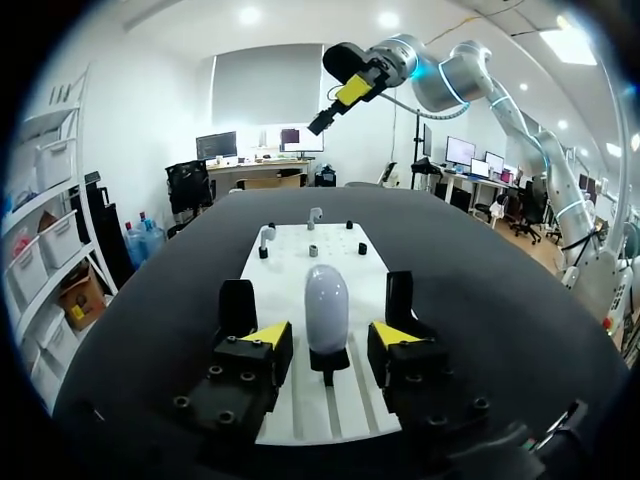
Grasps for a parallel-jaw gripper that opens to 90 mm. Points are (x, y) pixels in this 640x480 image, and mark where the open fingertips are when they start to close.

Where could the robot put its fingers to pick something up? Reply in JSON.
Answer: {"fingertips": [[287, 329], [366, 325]]}

